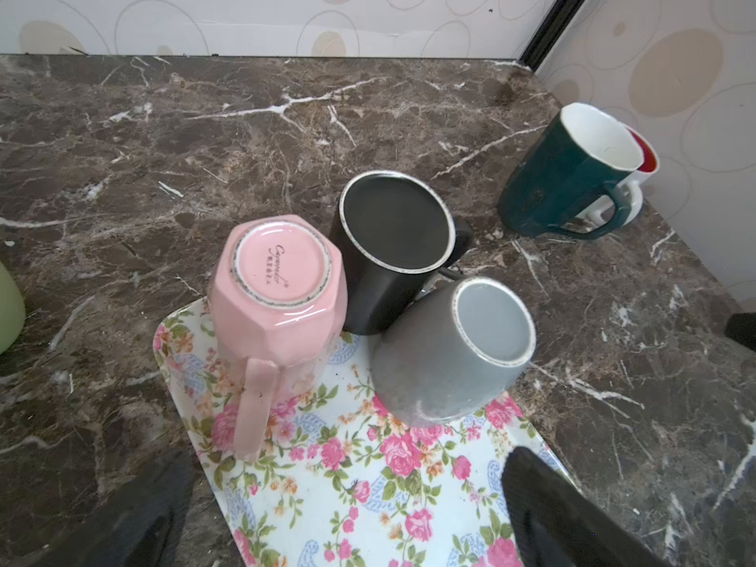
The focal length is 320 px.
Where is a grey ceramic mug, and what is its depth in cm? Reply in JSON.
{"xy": [452, 353], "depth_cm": 17.4}
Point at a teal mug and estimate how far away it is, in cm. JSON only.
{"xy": [586, 153], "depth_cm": 27.6}
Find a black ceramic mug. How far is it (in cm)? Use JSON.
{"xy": [399, 236], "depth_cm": 20.1}
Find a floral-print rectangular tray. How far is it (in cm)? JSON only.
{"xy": [361, 492], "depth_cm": 21.7}
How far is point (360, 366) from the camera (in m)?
0.257
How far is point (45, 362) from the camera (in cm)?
21.2
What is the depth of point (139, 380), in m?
0.220
